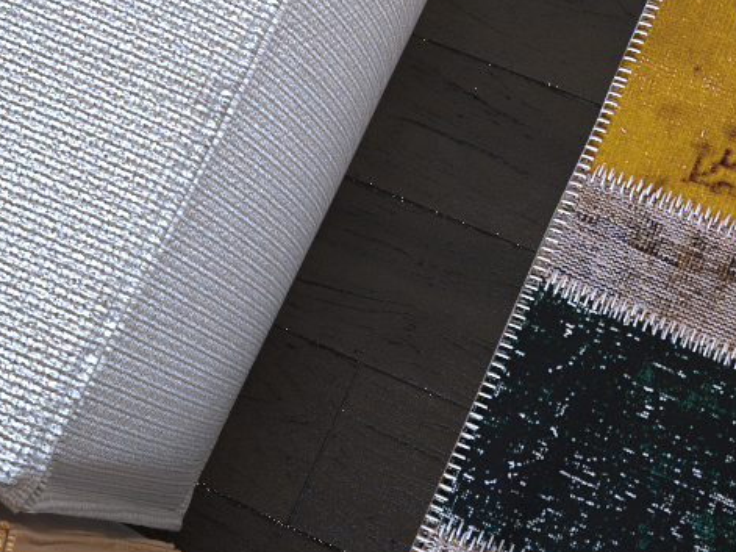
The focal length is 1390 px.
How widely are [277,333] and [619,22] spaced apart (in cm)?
42

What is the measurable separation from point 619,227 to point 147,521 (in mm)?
465

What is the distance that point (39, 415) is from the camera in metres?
0.91

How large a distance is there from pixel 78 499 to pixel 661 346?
0.50 meters

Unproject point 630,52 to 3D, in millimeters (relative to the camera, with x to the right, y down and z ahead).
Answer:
(241, -205, 1248)

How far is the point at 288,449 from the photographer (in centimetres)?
123

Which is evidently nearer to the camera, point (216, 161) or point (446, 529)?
point (216, 161)

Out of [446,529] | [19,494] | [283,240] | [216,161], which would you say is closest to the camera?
[19,494]

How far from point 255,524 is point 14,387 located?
0.37 meters

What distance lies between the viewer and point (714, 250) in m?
1.19

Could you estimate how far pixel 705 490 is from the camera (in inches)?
45.3

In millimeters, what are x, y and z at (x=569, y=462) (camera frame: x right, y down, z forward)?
(170, 157, 1175)

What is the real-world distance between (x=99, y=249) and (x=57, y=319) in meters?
0.05

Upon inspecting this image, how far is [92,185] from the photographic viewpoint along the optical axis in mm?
925

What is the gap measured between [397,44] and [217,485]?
410mm

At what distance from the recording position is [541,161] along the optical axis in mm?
1247

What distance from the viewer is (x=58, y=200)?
0.92 metres

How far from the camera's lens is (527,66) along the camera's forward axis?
50.0 inches

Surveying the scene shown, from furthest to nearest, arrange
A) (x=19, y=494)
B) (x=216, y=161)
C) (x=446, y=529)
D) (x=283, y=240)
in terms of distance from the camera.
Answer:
1. (x=446, y=529)
2. (x=283, y=240)
3. (x=216, y=161)
4. (x=19, y=494)

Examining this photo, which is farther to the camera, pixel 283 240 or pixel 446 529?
pixel 446 529

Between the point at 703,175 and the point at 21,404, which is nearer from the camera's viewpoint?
the point at 21,404

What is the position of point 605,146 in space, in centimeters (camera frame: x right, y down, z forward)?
(21, -12, 123)

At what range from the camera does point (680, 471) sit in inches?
45.6
